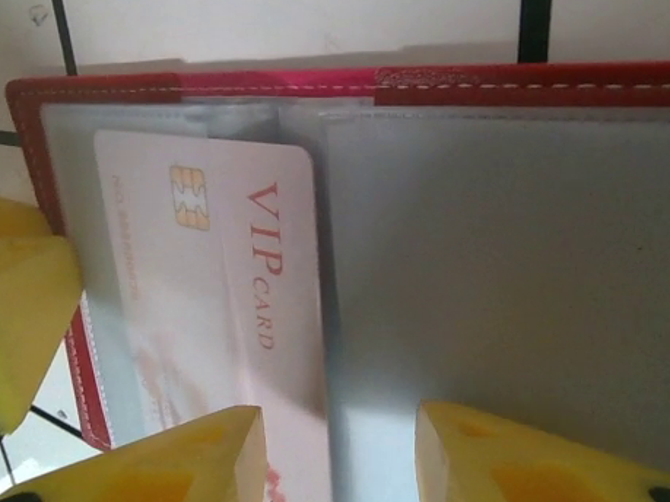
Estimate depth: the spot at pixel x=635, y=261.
7.2 centimetres.
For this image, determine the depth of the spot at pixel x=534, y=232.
7.7 centimetres.
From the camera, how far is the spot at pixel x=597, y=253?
7.4 centimetres.
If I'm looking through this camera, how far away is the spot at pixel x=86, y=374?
15.5 centimetres.
